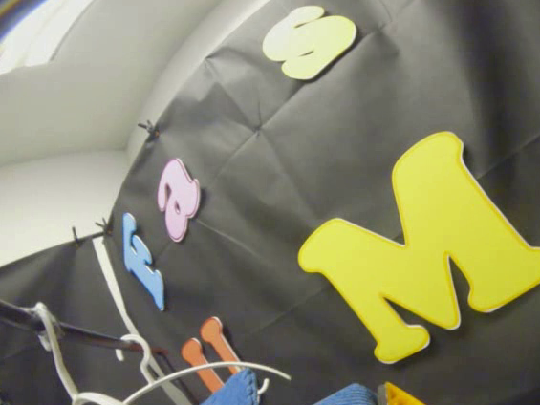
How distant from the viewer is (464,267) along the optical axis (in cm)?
35.4

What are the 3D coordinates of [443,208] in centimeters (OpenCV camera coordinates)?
(24.1, 0.2, 38.2)

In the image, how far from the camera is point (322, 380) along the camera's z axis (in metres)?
0.506

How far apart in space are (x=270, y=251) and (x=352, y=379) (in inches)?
12.76

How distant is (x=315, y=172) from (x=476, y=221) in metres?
0.290

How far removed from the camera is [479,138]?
13.95 inches

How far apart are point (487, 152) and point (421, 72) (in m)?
0.195

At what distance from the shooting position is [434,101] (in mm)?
406

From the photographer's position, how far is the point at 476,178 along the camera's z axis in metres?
0.354

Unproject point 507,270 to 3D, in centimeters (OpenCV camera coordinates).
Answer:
(31.7, 9.4, 31.1)

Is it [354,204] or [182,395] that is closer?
[354,204]

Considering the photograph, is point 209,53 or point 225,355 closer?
point 225,355

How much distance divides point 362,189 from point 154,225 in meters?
0.685

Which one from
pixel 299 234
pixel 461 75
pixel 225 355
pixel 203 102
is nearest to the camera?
pixel 461 75

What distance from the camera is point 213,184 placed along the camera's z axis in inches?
29.22

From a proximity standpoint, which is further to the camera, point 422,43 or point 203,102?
point 203,102

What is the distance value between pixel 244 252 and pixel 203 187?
23.4 cm

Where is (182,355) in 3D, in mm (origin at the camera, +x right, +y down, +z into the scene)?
(-314, 509, 833)

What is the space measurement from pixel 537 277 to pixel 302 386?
522mm

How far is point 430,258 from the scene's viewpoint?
1.279 ft

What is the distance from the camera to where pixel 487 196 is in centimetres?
34.1

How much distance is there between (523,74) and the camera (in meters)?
0.308

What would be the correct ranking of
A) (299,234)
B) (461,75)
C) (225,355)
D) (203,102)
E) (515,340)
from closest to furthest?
(515,340)
(461,75)
(299,234)
(225,355)
(203,102)
